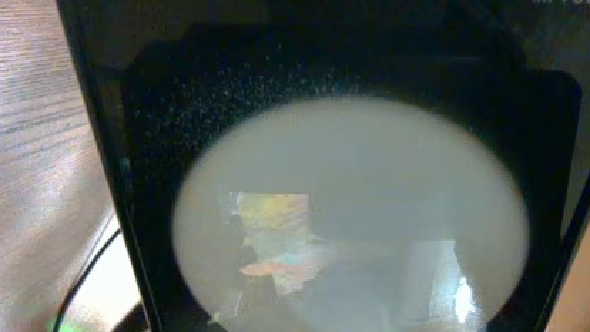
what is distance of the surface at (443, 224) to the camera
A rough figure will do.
0.07 metres
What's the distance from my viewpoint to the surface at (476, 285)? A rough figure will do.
0.07 metres
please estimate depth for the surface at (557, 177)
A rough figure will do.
0.06 metres
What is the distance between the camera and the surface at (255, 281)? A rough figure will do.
0.08 metres
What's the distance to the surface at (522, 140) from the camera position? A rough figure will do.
0.06 metres
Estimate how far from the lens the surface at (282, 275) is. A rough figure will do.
0.08 metres
